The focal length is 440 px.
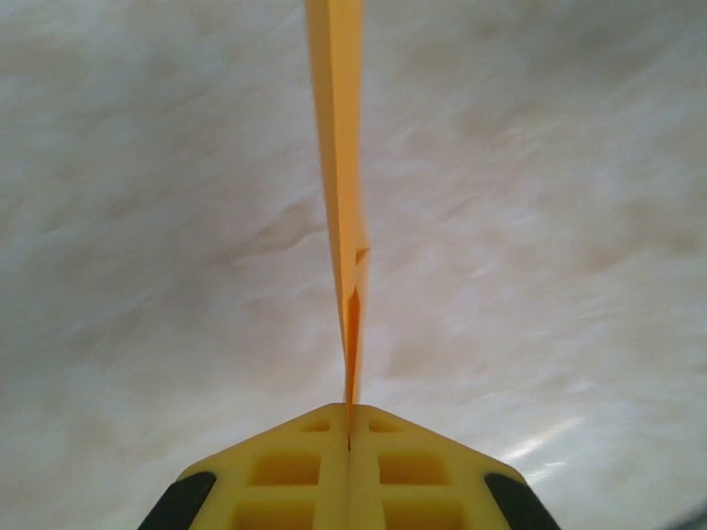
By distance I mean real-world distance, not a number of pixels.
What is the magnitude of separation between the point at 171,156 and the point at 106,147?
0.044m

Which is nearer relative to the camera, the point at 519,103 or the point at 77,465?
the point at 77,465

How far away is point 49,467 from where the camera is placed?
25.3 cm

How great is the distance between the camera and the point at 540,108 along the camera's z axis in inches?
12.64

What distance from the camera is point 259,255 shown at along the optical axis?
28.5 cm

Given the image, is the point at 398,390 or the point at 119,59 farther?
the point at 119,59

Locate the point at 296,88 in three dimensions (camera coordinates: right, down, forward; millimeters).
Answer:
(-35, -128, 309)

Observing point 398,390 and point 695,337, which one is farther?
point 695,337

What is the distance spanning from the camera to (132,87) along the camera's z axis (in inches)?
11.83

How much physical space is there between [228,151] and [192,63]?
2.86 inches

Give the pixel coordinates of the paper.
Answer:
(339,166)

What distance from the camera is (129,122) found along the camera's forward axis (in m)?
0.296

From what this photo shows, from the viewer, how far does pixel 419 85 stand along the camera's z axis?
31.7 cm

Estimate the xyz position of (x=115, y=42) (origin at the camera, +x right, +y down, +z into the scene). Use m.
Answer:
(-0.164, -0.161, 0.306)

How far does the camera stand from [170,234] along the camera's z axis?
0.931 feet

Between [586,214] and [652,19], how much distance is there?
180mm

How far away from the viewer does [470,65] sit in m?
0.324

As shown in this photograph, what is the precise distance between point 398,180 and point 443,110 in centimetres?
6.5
